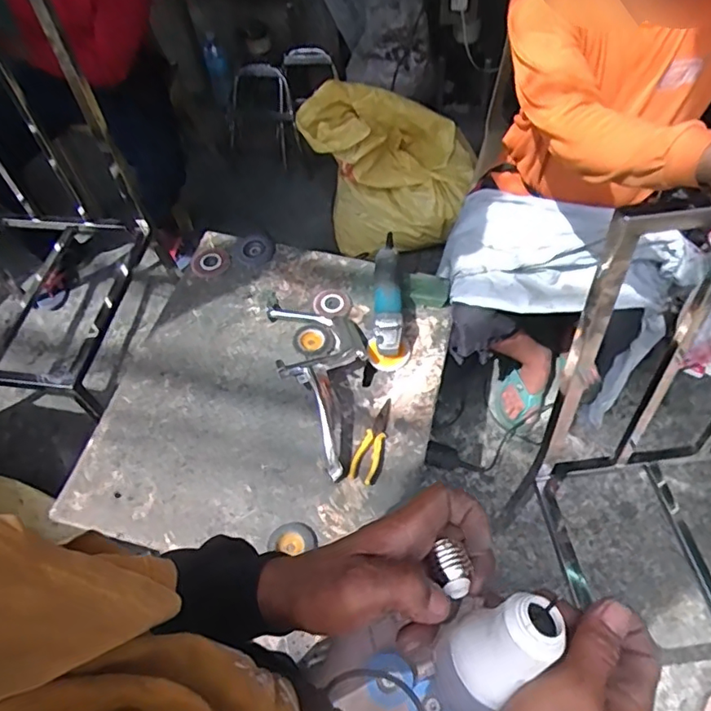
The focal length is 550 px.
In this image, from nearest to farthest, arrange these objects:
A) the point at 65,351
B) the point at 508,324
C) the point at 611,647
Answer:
the point at 611,647 → the point at 508,324 → the point at 65,351

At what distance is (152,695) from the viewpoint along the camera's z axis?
0.204 m

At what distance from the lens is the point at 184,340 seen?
1.214 m

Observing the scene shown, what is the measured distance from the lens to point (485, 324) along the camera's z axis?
46.97 inches

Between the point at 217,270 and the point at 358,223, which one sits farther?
the point at 358,223

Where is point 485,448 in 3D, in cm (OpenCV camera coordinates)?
(34.6, 24.8, 146.8)

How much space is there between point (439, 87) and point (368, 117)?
37.1cm

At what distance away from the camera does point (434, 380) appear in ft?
3.836

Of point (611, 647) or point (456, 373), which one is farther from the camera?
point (456, 373)

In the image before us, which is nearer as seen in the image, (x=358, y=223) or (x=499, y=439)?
(x=499, y=439)

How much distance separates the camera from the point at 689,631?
4.069 feet

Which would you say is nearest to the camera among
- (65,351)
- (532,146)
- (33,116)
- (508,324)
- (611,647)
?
(611,647)

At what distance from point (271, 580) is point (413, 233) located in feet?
4.657

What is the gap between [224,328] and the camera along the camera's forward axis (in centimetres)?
122.9

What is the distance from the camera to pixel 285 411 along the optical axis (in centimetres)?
113.4

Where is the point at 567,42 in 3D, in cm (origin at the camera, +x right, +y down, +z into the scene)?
(32.8, -48.3, 85.2)

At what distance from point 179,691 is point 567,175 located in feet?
3.638

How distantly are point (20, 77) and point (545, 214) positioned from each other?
126.4cm

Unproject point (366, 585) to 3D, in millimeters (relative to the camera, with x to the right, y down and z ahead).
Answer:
(6, 118, 284)

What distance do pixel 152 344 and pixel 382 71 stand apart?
102.5 centimetres

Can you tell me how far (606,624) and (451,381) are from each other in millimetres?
1268

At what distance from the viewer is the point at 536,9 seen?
830mm

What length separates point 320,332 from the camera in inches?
47.94
